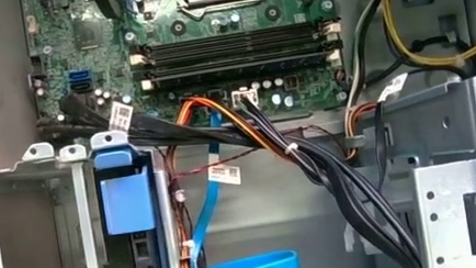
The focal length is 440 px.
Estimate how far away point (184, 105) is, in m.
0.31
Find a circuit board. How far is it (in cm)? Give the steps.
Pixel: (81, 49)
Endpoints: (25, 17), (335, 14)
Apparent size = √((335 - 25)² + (17 - 14)²) = 310 px
Physical size ≈ 24.2 cm
Distance = focal length · physical size / apparent size = 440 · 24.2 / 310 = 34.3 cm
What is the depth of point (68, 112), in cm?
29.8
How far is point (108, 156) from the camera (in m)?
0.20
